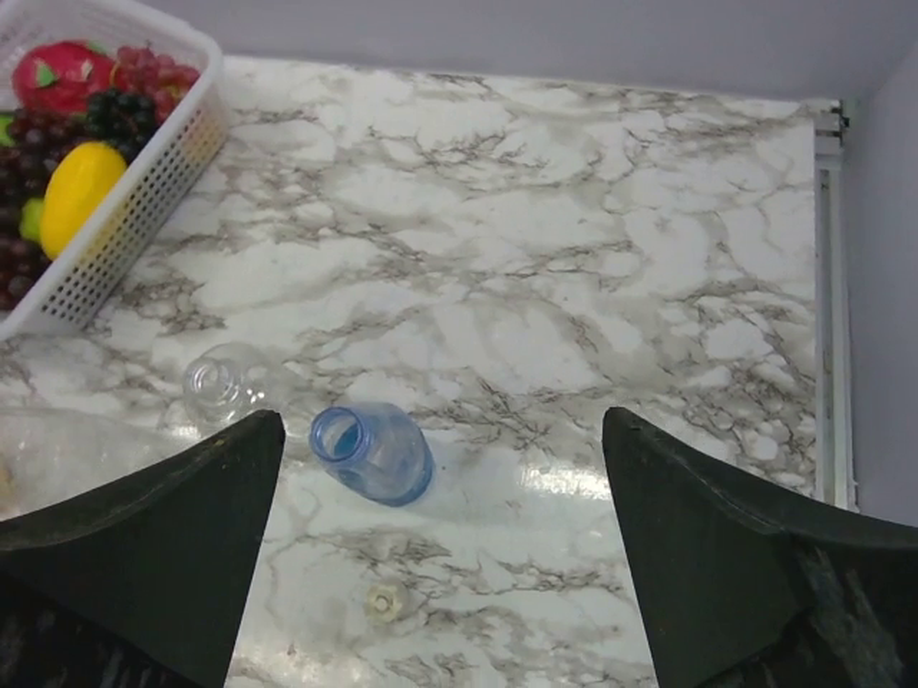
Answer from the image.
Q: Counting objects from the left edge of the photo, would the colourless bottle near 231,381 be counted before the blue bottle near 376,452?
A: yes
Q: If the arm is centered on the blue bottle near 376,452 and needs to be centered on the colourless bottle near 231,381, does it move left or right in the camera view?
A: left
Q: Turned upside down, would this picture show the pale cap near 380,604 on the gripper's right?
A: yes
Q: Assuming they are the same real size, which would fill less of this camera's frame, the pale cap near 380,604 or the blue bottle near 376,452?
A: the pale cap
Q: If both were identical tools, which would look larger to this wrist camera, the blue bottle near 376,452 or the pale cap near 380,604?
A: the blue bottle
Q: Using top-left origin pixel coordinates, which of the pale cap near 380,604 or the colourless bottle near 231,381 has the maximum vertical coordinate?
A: the pale cap
